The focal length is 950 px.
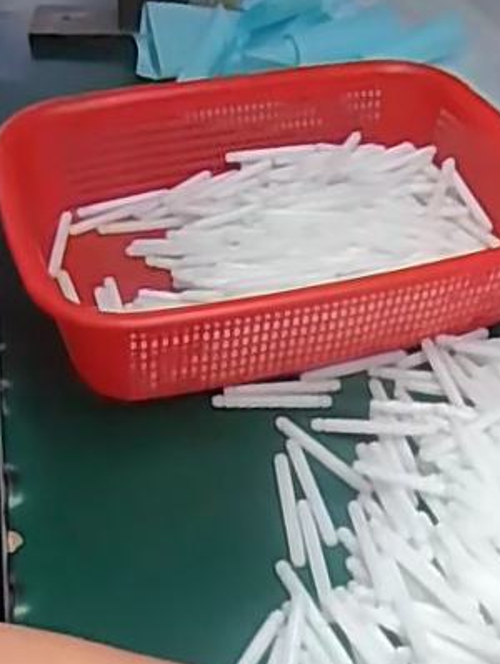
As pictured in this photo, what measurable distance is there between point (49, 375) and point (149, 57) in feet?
1.128

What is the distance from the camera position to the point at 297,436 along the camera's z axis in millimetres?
445

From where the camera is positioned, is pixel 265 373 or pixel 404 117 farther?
pixel 404 117

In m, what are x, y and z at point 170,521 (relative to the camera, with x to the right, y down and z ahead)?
(-0.037, 0.089, 0.446)

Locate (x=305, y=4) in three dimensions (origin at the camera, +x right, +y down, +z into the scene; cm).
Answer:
(4.3, -25.5, 72.8)

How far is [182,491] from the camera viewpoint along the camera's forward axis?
446mm

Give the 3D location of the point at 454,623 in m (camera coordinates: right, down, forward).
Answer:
(0.078, 0.112, 0.368)

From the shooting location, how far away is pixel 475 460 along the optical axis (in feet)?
1.390

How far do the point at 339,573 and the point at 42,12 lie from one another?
522 mm

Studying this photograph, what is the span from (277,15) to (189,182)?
0.207 m

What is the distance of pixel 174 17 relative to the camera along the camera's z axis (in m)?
0.712

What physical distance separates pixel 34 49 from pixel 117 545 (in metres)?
0.434

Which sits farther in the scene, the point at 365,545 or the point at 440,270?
the point at 440,270

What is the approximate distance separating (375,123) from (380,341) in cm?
17.7

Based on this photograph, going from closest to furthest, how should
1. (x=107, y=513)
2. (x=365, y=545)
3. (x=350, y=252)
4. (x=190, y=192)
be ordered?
(x=365, y=545) < (x=107, y=513) < (x=350, y=252) < (x=190, y=192)

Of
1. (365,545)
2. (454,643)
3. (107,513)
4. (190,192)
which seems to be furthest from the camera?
(190,192)

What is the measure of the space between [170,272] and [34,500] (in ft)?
0.492

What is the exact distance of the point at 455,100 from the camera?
1.902 ft

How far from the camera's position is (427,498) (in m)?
0.416

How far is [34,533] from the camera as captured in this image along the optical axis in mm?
430

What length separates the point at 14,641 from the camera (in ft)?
1.031

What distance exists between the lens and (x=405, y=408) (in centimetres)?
45.3

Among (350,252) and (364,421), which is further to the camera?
(350,252)
